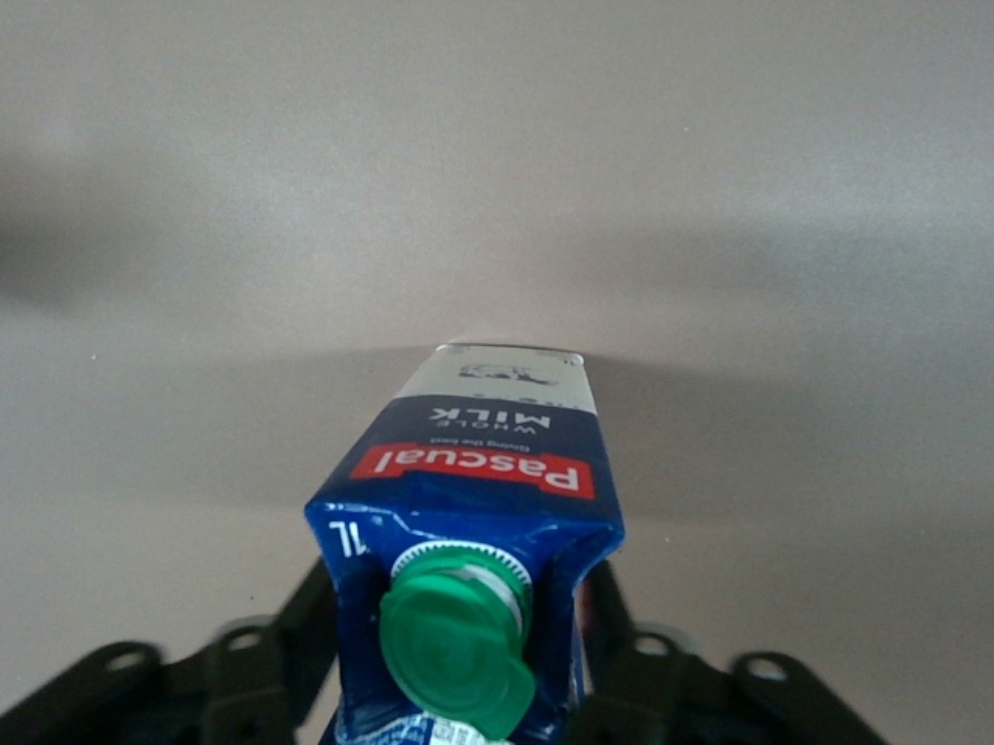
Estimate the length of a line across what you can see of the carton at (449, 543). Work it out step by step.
True size ≈ 6.5 cm
Endpoints: (319, 543), (620, 543)
Apparent size = 620 - 319 = 301 px
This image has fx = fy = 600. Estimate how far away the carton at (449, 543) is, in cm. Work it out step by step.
Distance from the camera = focal length · true size / apparent size = 600 · 6.5 / 301 = 13.0 cm
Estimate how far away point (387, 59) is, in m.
0.28
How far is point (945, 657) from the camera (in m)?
0.34
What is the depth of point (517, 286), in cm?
29.9
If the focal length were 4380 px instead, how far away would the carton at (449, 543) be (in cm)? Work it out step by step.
Distance from the camera = focal length · true size / apparent size = 4380 · 6.5 / 301 = 94.6 cm
